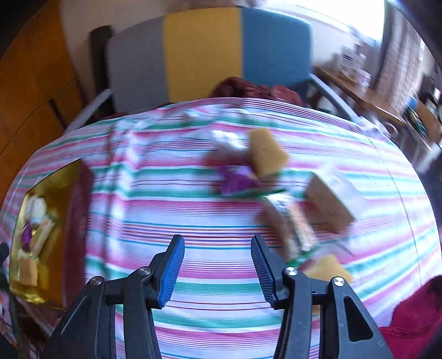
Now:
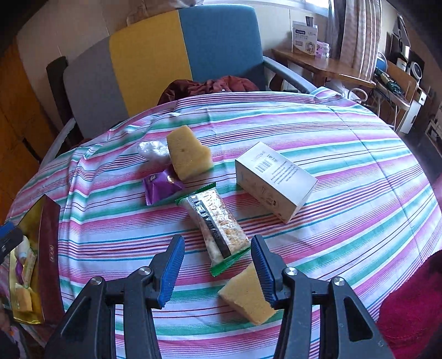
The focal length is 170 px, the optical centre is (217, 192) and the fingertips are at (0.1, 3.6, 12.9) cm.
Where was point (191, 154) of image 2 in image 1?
[272, 155]
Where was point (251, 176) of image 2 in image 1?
[322, 189]
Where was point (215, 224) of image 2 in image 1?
[293, 224]
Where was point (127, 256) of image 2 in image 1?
[192, 244]
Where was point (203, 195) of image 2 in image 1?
[281, 196]
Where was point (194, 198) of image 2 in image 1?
[275, 197]
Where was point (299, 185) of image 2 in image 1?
[355, 204]
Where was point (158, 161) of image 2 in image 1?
[231, 153]
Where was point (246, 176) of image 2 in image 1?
[317, 187]
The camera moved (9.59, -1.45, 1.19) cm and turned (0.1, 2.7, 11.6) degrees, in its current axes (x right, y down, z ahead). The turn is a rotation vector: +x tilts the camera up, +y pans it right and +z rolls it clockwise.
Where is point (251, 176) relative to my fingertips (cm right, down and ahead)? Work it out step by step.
In image 1: (322, 189)
Lens distortion: too large to triangulate
Depth ≈ 20.2 cm
Right of the camera ≈ 4.2 cm
Down from the camera ≈ -1.9 cm
Offset = (right, down, depth) - fingertips = (4.2, -1.9, 20.2) - (0.1, 3.6, 12.9) = (4.1, -5.5, 7.3) cm
Would the fingertips close on that exact spot? no
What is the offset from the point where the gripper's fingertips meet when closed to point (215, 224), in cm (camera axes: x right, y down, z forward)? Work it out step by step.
In image 1: (293, 224)
Lens distortion: too large to triangulate
Depth ≈ 18.8 cm
Right of the camera = (x - centre x) · depth / focal length = (215 - 217) · 18.8 / 170 = -0.2 cm
Down from the camera = (y - centre y) · depth / focal length = (224 - 192) · 18.8 / 170 = 3.5 cm
Offset = (right, down, depth) - fingertips = (-0.2, 3.5, 18.8) - (0.1, 3.6, 12.9) = (-0.3, -0.1, 5.9) cm
Would the fingertips close on that exact spot? no
